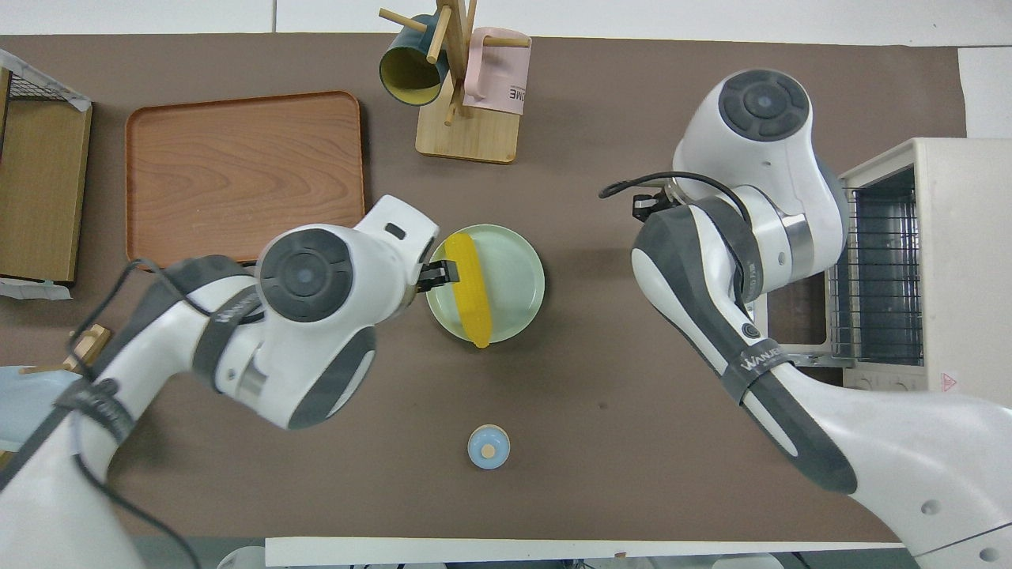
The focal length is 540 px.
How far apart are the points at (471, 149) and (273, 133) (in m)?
0.320
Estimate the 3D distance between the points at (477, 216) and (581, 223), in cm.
16.6
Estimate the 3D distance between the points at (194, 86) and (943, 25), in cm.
123.0
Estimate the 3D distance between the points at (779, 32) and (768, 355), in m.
0.725
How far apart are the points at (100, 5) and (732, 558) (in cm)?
139.2
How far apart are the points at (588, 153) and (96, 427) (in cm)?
72.2
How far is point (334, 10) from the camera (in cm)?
88.7
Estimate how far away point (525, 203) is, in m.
0.866
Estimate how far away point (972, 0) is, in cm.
88.9
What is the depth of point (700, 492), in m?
0.822
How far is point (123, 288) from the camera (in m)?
0.826
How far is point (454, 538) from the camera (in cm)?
81.6
